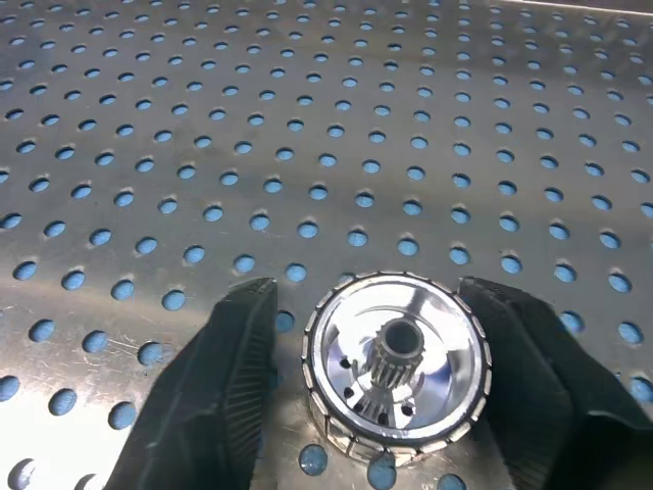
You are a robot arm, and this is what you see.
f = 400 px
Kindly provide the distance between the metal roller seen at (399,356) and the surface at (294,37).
About 0.177 m apart.

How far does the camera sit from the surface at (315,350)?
0.088 m, roughly.

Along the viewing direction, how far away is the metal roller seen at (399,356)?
Depth: 0.081 m.

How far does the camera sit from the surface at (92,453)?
The depth is 0.093 m.

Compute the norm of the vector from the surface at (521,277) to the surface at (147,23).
Just about 0.208 m.

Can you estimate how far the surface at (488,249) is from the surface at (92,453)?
Looks like 0.123 m.

